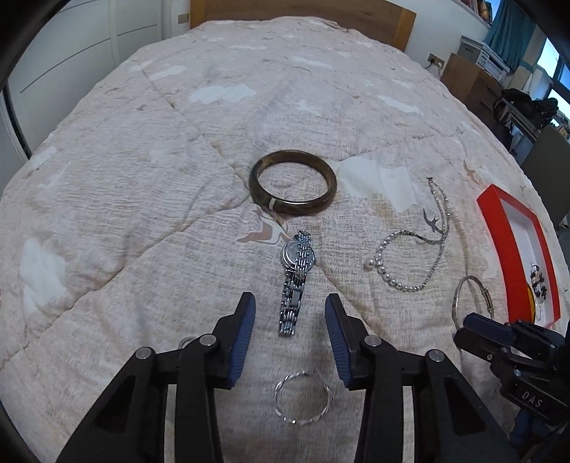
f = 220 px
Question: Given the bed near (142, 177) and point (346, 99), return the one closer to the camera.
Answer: The bed near (142, 177)

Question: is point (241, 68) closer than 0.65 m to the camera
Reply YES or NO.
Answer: YES

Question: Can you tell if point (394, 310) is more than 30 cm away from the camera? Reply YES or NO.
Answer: NO

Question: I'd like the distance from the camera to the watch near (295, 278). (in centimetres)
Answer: 14.2 cm

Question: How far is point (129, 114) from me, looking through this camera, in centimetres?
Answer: 22.7 cm

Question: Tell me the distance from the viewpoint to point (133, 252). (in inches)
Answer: 5.0 in

